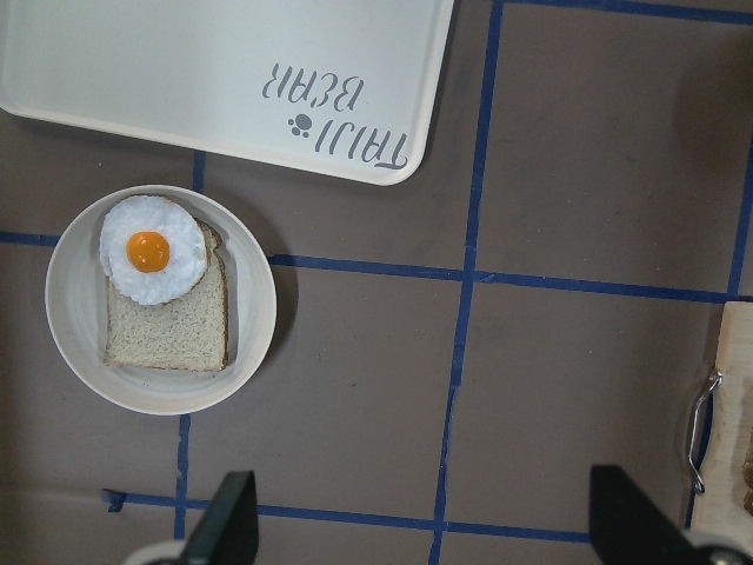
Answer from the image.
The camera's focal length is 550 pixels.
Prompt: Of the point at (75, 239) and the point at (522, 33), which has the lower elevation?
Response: point at (522, 33)

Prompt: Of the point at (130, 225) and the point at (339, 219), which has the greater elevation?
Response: point at (130, 225)

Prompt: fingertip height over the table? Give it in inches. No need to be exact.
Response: 13

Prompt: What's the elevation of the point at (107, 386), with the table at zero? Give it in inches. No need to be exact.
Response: 1

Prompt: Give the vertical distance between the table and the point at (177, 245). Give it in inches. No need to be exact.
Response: 1

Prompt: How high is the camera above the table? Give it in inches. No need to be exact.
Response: 19

